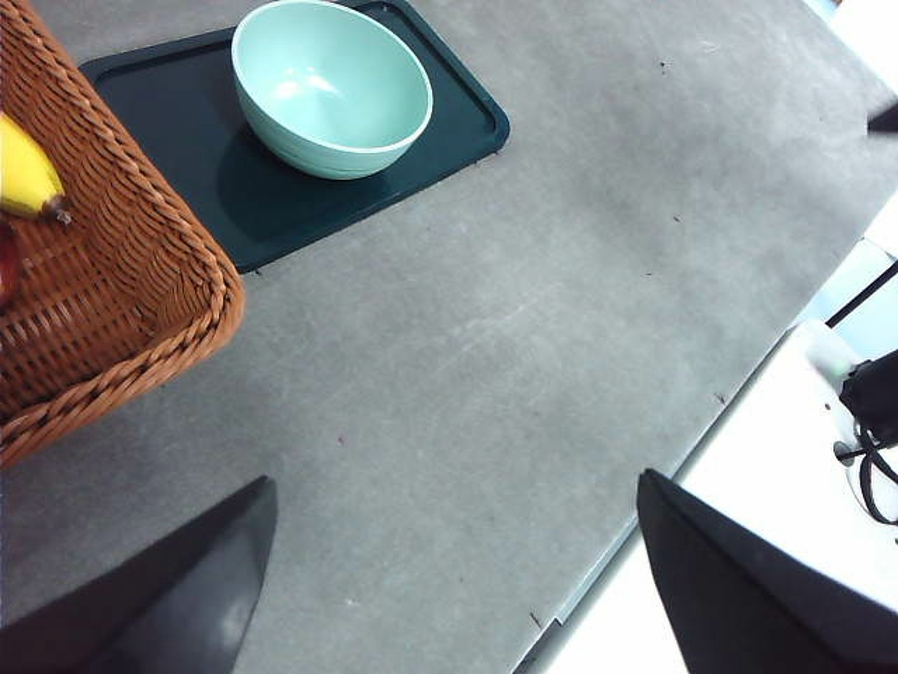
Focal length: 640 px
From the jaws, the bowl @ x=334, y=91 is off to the left as seen in the photo.
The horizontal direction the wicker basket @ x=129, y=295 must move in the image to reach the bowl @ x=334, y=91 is right.
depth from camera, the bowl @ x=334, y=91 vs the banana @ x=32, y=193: farther
